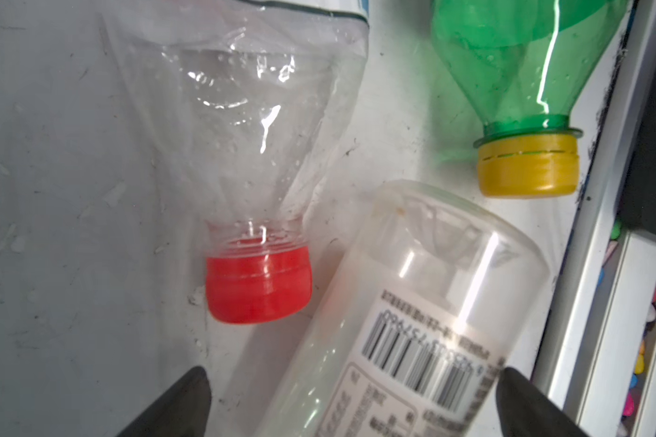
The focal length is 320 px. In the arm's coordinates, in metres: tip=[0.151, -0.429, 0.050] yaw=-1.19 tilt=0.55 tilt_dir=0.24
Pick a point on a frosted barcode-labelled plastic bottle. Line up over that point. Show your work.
Frosted barcode-labelled plastic bottle: at (406, 319)
Going straight down, the gripper lands at: (353, 389)
Offset right in the picture ≈ 0.010 m
Offset up in the picture ≈ 0.025 m
Picture right, in the arm's axes = (cos(yaw), sin(yaw)) = (cos(-1.19), sin(-1.19)) = (0.372, -0.928)
Picture up, in the arm's axes = (-sin(yaw), cos(yaw)) = (0.928, 0.372)
Move = offset right × picture right + offset up × picture up = 0.010 × (0.372, -0.928) + 0.025 × (0.928, 0.372) = (0.027, 0.000) m
Target = tip + move = (0.151, -0.429) + (0.027, 0.000) = (0.178, -0.429) m
Distance to move = √(0.027² + 0.000²) = 0.027 m
Lined up already (within 0.02 m)? 0.027 ≥ 0.02, so no
